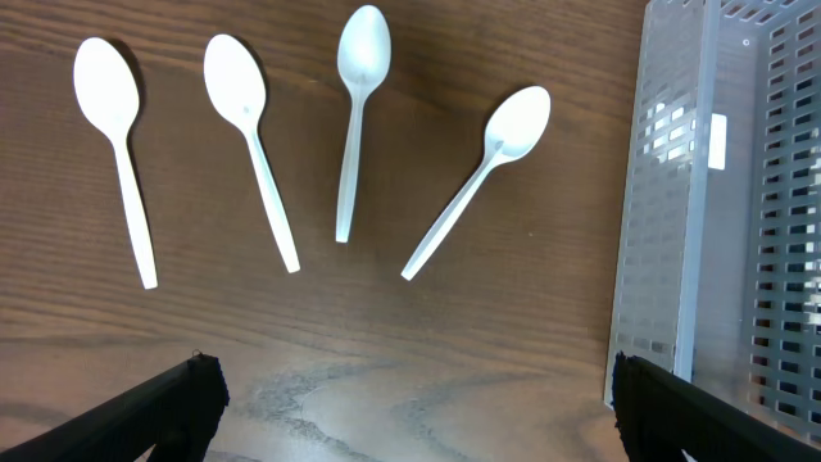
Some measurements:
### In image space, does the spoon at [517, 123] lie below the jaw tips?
No

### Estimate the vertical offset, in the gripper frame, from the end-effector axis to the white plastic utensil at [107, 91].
Up 3.5 cm

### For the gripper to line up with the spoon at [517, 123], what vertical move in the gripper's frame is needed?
Up 1.0 cm

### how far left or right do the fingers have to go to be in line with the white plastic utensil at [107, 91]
Left 20.7 cm

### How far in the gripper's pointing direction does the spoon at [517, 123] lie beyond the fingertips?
23.8 cm

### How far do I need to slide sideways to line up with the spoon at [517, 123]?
Right 7.6 cm

